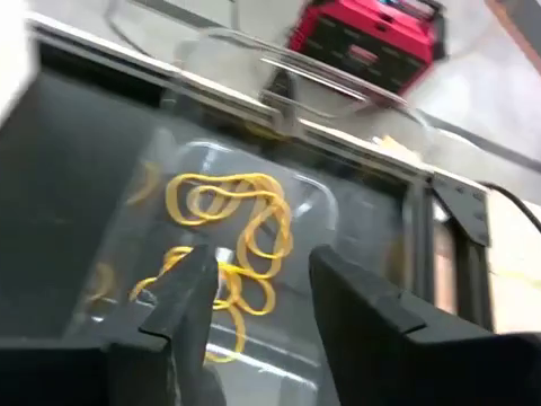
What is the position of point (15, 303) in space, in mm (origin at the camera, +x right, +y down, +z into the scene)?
(-160, 63, 214)

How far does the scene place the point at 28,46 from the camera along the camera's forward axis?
256 millimetres

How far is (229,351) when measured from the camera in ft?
0.799

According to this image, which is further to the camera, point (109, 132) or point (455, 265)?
point (455, 265)

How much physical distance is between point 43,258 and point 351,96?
23.5 centimetres

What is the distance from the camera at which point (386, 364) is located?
6.6 centimetres

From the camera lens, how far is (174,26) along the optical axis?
1.465 metres

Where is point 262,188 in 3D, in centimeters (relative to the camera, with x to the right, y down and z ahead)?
(-0.8, -1.2, 30.3)

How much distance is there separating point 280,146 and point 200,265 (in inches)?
9.71

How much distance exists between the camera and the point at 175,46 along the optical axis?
1423mm

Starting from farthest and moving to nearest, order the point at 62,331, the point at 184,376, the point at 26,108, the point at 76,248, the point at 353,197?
the point at 353,197, the point at 26,108, the point at 76,248, the point at 62,331, the point at 184,376

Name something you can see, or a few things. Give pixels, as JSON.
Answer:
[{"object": "clear basket", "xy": [348, 227]}]

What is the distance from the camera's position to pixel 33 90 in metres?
0.274

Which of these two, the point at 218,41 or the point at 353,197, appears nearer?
the point at 218,41

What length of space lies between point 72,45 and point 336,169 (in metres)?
0.247

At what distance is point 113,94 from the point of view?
298 millimetres

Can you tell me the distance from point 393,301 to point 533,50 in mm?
2872

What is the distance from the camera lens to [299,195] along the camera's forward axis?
0.314 metres
